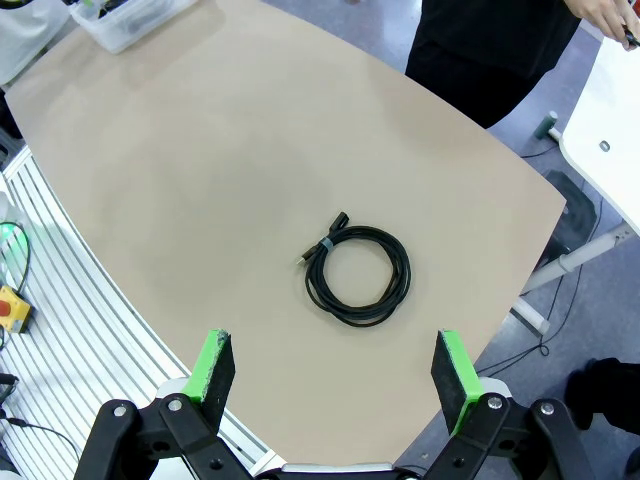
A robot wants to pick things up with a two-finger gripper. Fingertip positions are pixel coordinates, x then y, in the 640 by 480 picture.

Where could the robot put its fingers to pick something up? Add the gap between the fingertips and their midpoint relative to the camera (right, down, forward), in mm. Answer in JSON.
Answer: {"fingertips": [[296, 251], [332, 264]], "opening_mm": 52, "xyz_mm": [-8, 11, 491]}

